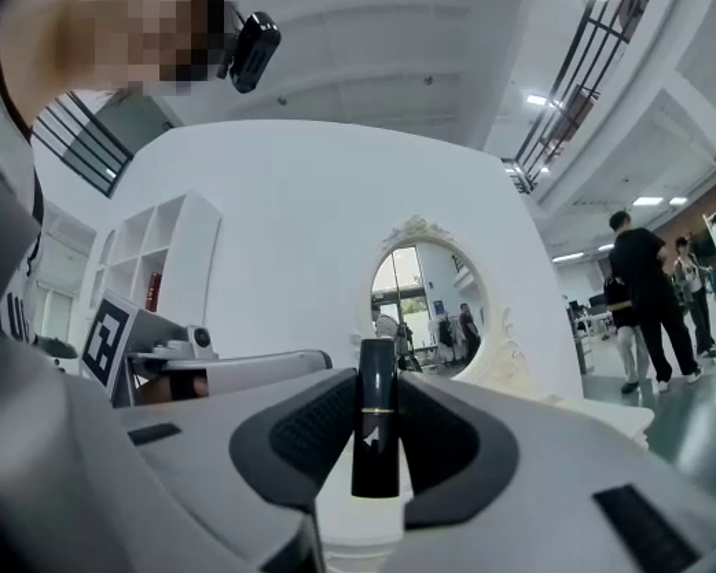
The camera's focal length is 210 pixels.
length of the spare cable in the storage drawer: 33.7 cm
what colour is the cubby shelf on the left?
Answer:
the cubby shelf is white.
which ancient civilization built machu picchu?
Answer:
machu picchu was built by the inca.
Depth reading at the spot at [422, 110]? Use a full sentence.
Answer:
In camera coordinates, the spot at [422, 110] has a depth of 334.7 centimetres.
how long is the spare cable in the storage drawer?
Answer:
33.7 cm
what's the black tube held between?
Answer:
the two gripper jaws
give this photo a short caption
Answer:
gripper at work near an ornate mirror
